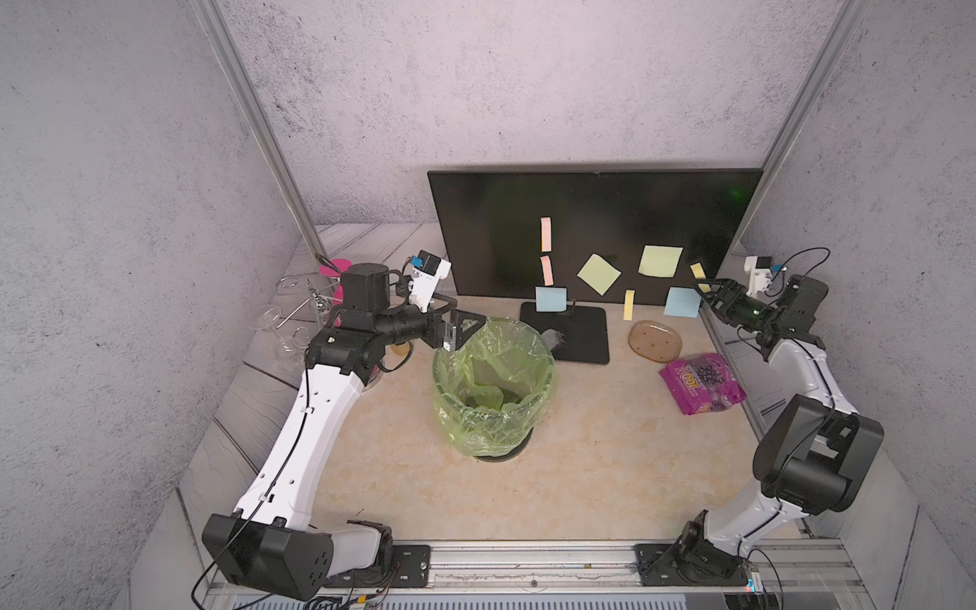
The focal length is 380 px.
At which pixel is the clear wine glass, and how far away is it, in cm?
(268, 316), 80.3 cm
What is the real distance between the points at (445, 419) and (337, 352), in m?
0.299
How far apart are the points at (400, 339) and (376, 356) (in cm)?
7.6
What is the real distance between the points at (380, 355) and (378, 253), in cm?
69.3
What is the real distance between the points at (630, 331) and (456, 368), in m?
0.565
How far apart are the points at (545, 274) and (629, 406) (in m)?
0.405
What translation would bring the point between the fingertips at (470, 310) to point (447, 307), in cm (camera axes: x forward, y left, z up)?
2.5, 4.6, 0.5
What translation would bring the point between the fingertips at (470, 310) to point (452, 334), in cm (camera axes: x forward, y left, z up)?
-9.5, 2.0, -4.0
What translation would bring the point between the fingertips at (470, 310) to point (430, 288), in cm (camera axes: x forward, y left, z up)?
-8.7, 5.6, 3.2
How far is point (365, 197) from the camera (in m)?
1.019
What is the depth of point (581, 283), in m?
0.902
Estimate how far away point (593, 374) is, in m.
1.043
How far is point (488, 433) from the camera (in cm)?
71.0
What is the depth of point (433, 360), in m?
0.747
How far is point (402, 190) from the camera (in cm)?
100.4
